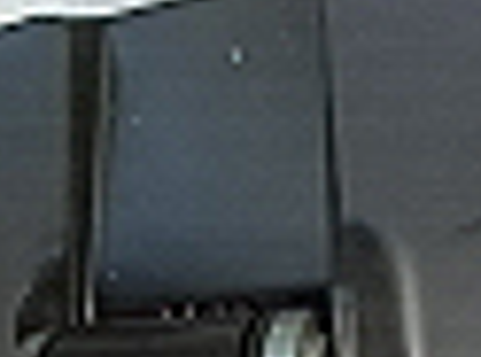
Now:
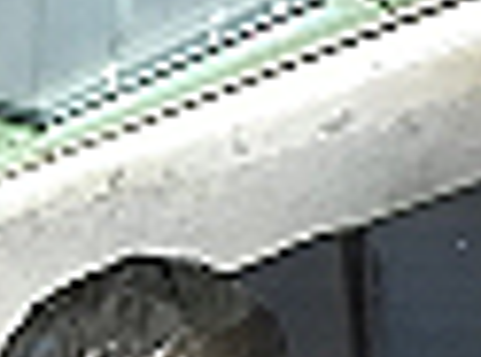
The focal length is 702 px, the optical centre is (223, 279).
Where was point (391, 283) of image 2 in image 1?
[135, 101]
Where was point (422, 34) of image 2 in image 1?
out of view
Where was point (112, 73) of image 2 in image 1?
out of view
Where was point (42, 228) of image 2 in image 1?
out of view
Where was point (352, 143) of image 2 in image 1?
out of view
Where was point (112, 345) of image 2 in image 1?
out of view
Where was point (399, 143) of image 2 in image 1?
out of view
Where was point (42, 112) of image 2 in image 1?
out of view
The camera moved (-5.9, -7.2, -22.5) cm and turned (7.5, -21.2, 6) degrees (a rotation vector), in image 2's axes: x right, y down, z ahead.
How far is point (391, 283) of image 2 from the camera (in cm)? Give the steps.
Same point in image 1: (135, 101)
Lens distortion: small
Corrected for the turn = (135, 101) rotated by (-7.5, 21.2, -6) degrees = (384, 191)
Disparity in y = 191 - 283 = -92 px
Pixels from centre = 191 - 279 = -88 px
Depth = (focal length * move down - pixels from centre * move ahead) / disparity = (702 * (-7.2) - (-88) * (-22.5)) / (-92) = (-5054.4 - 1980) / (-92) = -7034.4 / (-92) = 76.5 cm
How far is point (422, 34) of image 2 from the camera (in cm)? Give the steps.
Same point in image 1: out of view, so can't triangulate
Estimated depth ~ 101.3 cm
